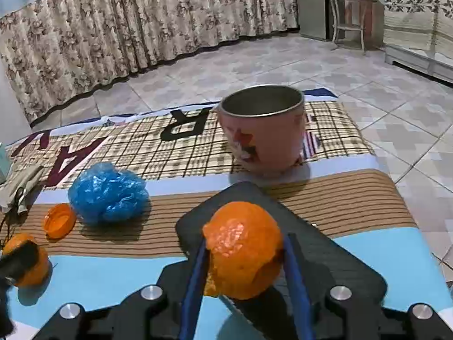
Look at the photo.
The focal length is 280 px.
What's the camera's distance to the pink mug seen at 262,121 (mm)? 222 mm
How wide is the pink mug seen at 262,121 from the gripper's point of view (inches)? 2.8 in
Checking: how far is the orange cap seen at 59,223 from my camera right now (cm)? 23.7 cm
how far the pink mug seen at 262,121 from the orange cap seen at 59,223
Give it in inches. 8.9 in
